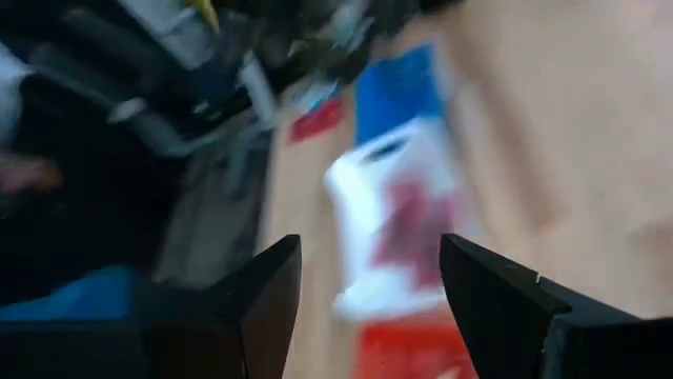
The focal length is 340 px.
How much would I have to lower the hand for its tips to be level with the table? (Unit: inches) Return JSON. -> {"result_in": 10.7}
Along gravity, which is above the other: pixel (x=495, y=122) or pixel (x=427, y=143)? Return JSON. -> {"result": "pixel (x=427, y=143)"}
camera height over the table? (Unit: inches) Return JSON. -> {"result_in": 14.4}
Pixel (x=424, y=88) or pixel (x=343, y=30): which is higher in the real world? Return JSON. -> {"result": "pixel (x=343, y=30)"}
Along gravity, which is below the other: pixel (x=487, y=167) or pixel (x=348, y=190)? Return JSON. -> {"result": "pixel (x=487, y=167)"}
